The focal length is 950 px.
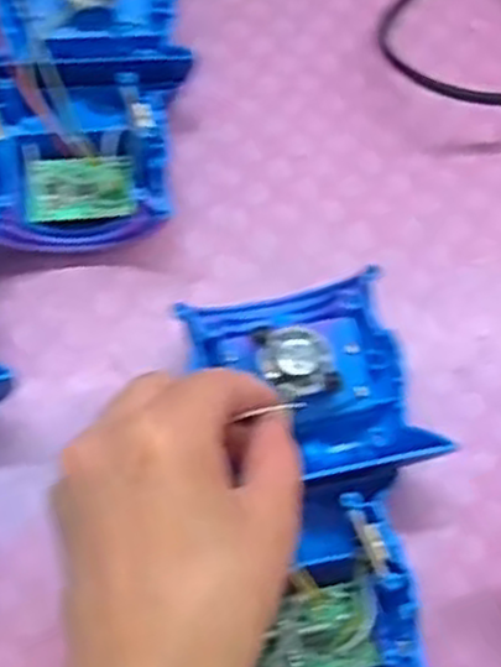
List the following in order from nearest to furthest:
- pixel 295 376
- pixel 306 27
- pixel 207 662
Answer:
pixel 207 662 → pixel 295 376 → pixel 306 27

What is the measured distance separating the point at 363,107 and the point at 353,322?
0.422 feet

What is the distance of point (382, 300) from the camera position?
1.330 feet

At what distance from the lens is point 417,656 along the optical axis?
32.5cm

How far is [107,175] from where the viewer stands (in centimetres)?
40.9

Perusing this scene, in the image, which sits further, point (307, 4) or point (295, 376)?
point (307, 4)

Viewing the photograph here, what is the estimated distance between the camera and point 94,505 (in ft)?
0.913

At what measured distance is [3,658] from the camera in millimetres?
353

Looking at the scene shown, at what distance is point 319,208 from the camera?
42.5 cm

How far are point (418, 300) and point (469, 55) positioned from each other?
0.436 feet

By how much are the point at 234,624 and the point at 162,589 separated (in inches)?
0.99

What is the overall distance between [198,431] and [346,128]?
21.1cm

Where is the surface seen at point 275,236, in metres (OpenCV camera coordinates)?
(0.011, -0.043, 0.420)

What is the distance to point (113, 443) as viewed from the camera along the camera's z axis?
27.8cm

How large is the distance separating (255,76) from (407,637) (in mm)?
262

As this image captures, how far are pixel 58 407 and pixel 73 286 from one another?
0.056 m

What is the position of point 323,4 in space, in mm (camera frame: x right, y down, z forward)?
(36, -162, 468)

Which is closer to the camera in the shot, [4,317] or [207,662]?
[207,662]

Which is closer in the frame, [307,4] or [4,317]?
[4,317]

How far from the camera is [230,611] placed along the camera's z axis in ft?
0.893

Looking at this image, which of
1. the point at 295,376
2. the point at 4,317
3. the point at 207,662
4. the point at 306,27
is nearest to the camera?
the point at 207,662

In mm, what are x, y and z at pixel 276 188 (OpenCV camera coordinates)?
(12, -65, 430)

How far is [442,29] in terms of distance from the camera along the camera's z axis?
0.463m
